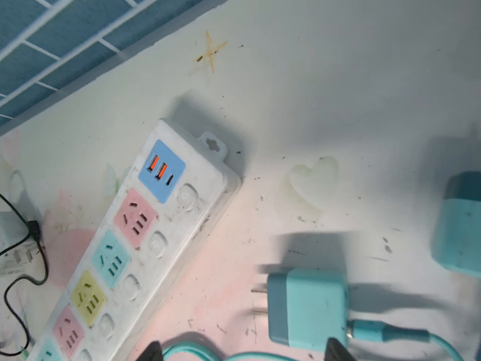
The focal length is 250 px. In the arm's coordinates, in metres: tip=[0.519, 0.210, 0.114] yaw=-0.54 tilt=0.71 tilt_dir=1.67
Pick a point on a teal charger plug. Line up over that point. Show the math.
Teal charger plug: pixel (306, 294)
Going straight down, the gripper lands at: (286, 307)
Error right in the picture ~ 0.012 m
Error up in the picture ~ 0.009 m
Picture right, in the arm's axes = (cos(yaw), sin(yaw)) = (cos(-0.54), sin(-0.54)) = (0.858, -0.514)
Picture up, in the arm's axes = (-sin(yaw), cos(yaw)) = (0.514, 0.858)
Move = error right * picture right + error up * picture up = 0.012 * (0.858, -0.514) + 0.009 * (0.514, 0.858) = (0.015, 0.002) m
New position = tip + move = (0.519, 0.210) + (0.015, 0.002) = (0.534, 0.212) m
Length of the move = sqrt(0.015**2 + 0.002**2) = 0.015 m
Lined up before moving (within 0.02 m)? 0.015 < 0.02, so yes
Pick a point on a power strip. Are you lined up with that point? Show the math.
Power strip: pixel (178, 189)
Going straight down, the gripper lands at: (286, 307)
Error right in the picture ~ -0.073 m
Error up in the picture ~ 0.071 m
Picture right, in the arm's axes = (cos(yaw), sin(yaw)) = (cos(-0.54), sin(-0.54)) = (0.858, -0.514)
Picture up, in the arm's axes = (-sin(yaw), cos(yaw)) = (0.514, 0.858)
Move = error right * picture right + error up * picture up = -0.073 * (0.858, -0.514) + 0.071 * (0.514, 0.858) = (-0.026, 0.098) m
New position = tip + move = (0.519, 0.210) + (-0.026, 0.098) = (0.493, 0.308) m
Length of the move = sqrt((-0.026)**2 + 0.098**2) = 0.101 m
Lined up (within 0.02 m)? 0.101 >= 0.02, so no
